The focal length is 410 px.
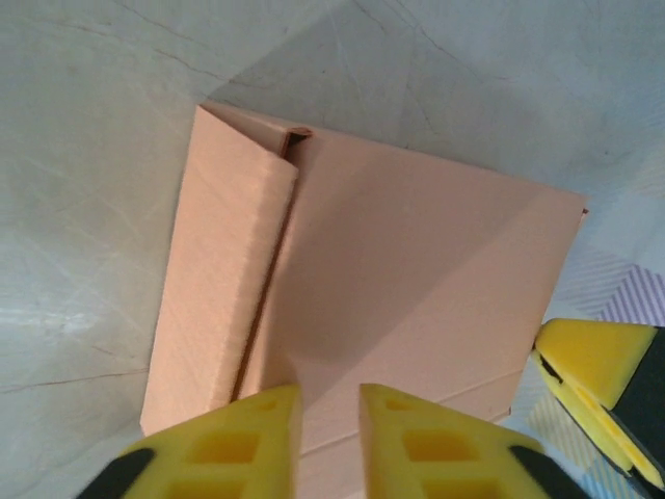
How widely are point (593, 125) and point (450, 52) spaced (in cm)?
14.6

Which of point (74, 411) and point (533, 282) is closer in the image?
point (74, 411)

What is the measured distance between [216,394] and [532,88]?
17.8cm

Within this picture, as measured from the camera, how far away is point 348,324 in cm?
9.5

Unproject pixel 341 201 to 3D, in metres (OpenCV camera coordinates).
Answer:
(0.003, -0.010, 0.082)

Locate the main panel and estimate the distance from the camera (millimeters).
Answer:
[416, 281], 105 millimeters

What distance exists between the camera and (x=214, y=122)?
0.088m

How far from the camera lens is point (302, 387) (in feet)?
0.304

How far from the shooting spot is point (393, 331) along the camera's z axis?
10.6 cm

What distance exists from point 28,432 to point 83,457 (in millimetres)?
22

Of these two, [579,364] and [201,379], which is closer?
[201,379]

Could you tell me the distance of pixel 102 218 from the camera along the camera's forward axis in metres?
0.096

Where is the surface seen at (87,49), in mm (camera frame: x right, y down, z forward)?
(-47, -40, 79)

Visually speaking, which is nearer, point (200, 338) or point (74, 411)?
point (200, 338)

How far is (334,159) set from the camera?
78 millimetres

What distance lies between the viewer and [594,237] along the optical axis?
332mm

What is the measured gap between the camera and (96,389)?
116 millimetres

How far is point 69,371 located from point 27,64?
7.6 centimetres
